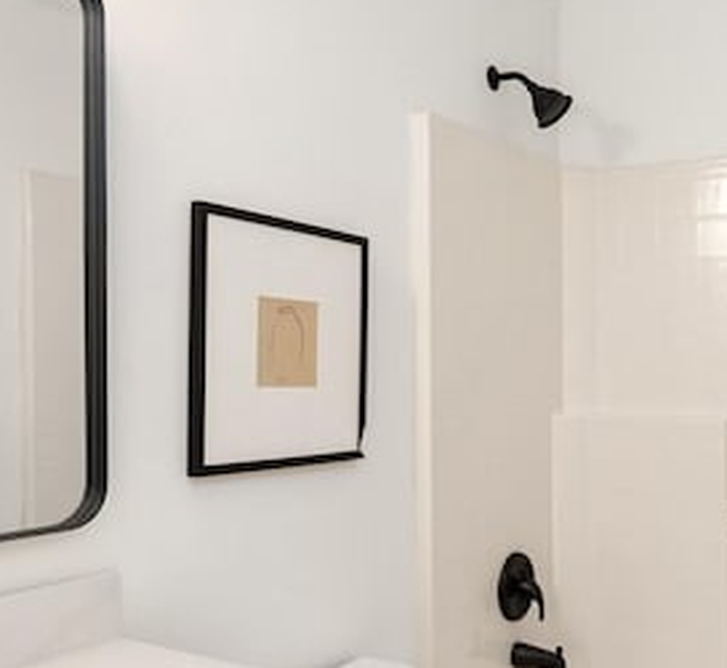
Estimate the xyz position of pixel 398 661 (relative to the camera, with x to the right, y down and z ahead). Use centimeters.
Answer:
(8, 75, 218)

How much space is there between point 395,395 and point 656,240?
1041mm

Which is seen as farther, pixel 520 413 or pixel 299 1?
pixel 520 413

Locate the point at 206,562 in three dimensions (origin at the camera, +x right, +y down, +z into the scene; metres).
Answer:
(-0.27, 0.41, 1.74)

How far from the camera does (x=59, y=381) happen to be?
1.49m

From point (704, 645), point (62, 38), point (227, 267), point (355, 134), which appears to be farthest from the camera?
point (704, 645)

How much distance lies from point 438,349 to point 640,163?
98 cm

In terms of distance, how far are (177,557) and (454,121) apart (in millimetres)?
1283

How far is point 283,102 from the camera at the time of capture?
1.94 m

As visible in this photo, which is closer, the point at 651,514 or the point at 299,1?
the point at 299,1

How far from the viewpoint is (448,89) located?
8.00 feet

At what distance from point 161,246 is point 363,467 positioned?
70 cm

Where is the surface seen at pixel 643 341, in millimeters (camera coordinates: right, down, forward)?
(832, 25, 2775)

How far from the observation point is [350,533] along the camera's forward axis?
2.07 meters

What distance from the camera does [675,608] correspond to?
8.60 feet

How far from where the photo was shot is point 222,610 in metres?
1.76

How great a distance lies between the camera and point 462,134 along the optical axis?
7.86 ft

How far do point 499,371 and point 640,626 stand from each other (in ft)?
2.86

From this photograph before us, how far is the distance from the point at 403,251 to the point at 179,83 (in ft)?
2.34

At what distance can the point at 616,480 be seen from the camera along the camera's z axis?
2.75m

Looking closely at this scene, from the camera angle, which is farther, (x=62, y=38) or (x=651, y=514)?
(x=651, y=514)

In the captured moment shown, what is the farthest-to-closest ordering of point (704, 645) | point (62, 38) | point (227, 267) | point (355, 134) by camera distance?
1. point (704, 645)
2. point (355, 134)
3. point (227, 267)
4. point (62, 38)

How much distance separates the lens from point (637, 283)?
2.79m
